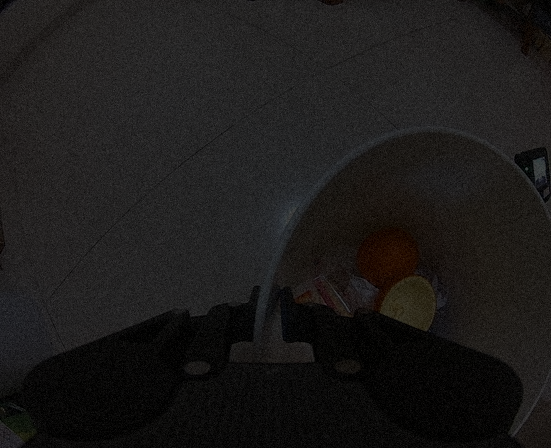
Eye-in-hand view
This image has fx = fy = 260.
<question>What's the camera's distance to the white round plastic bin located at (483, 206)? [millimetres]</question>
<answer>153</answer>
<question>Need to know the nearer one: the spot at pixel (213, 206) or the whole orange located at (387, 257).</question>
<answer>whole orange located at (387, 257)</answer>
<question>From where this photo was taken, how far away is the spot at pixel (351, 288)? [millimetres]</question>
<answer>276</answer>
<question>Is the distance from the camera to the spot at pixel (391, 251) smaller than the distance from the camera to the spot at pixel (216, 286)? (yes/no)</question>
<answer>Yes</answer>
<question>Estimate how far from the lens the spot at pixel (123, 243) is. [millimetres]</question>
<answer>377</answer>
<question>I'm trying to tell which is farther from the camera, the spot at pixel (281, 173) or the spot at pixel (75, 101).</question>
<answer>spot at pixel (75, 101)</answer>
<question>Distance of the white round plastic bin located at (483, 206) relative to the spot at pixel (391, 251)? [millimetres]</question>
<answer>115</answer>
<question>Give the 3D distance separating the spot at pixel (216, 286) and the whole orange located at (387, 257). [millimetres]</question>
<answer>233</answer>
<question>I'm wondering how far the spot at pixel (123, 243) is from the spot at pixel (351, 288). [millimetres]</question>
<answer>354</answer>
